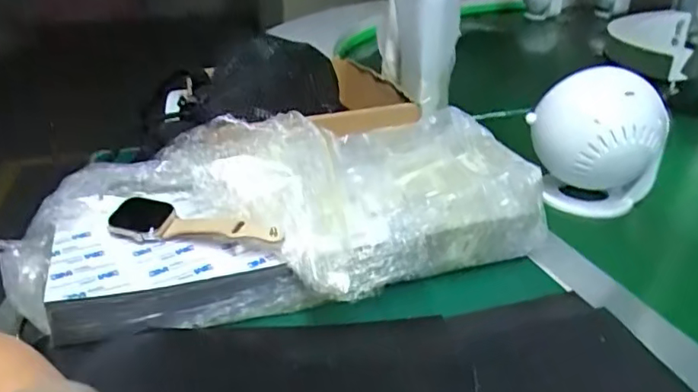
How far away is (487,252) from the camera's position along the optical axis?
0.406m

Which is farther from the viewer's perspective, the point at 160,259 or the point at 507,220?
the point at 507,220

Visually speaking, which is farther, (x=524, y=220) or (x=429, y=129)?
(x=429, y=129)

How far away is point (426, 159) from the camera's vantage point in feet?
1.473

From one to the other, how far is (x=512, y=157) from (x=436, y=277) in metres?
0.112

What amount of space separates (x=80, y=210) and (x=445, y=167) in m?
0.276

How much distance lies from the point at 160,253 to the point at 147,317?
0.045 meters

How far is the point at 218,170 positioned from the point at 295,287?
0.110 m

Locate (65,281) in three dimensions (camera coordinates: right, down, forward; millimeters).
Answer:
(-175, 53, 333)

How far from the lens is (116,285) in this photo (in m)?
0.329

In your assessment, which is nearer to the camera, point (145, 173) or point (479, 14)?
point (145, 173)

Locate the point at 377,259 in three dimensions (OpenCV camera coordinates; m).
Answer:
(0.019, 0.041, 0.358)

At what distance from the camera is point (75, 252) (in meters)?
0.358

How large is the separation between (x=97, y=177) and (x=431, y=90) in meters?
0.339

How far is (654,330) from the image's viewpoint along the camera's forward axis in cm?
38.2

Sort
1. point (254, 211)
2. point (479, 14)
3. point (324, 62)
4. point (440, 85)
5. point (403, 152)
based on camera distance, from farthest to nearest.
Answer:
point (479, 14) → point (440, 85) → point (324, 62) → point (403, 152) → point (254, 211)

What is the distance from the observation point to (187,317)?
1.139 ft

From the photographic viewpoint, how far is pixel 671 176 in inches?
32.95

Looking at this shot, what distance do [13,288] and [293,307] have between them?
18.8cm

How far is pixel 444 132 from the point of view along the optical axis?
0.477 m

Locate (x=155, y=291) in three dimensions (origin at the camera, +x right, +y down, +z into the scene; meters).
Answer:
(-0.119, 0.058, 0.332)

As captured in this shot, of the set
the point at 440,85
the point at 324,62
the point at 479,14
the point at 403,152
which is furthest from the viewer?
the point at 479,14

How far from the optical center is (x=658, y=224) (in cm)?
87.9
